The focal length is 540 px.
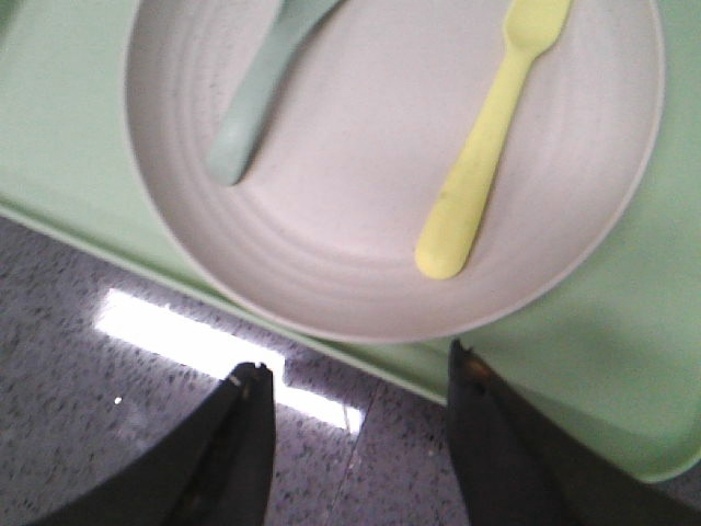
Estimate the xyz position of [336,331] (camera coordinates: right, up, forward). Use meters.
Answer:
(-0.004, -0.033, 0.216)

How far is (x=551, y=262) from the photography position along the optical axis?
0.715ft

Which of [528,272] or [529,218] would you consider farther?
[529,218]

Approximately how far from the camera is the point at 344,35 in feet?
0.854

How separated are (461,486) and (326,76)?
8.10 inches

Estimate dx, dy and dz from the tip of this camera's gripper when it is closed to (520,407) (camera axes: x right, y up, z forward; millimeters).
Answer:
(25, 6, -28)

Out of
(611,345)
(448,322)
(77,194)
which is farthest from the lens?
(77,194)

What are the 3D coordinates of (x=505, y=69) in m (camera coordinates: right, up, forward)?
(0.072, 0.082, 0.247)

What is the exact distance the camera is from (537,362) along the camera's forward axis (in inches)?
9.37

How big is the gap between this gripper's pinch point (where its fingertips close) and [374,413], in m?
0.133

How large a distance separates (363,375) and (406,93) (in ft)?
0.435

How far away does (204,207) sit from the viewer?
0.242 meters

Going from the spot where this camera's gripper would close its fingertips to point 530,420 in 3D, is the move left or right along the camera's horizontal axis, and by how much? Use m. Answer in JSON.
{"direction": "right", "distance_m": 0.025}

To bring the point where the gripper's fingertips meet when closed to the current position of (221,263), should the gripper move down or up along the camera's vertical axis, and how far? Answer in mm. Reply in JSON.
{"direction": "up", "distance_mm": 26}

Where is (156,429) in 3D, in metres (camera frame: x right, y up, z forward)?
(-0.087, -0.081, 0.248)

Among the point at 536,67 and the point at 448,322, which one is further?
the point at 536,67

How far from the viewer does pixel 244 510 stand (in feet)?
0.286

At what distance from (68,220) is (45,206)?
14 mm

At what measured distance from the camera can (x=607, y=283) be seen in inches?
9.45

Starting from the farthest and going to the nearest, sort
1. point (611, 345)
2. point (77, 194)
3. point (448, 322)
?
point (77, 194) → point (611, 345) → point (448, 322)

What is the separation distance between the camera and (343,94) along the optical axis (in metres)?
0.256

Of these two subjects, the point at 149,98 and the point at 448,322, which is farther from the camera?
the point at 149,98

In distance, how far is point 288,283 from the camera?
0.233 meters

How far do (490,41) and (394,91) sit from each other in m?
0.051

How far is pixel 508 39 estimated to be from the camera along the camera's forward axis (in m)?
0.250

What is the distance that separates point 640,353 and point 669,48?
141 mm

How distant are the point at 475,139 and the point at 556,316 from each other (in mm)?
86
